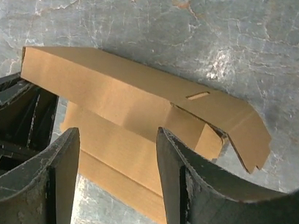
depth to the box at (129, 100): 171 millimetres
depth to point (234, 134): 156 millimetres
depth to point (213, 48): 227 millimetres
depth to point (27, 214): 66 millimetres
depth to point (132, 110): 170 millimetres
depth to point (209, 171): 93 millimetres
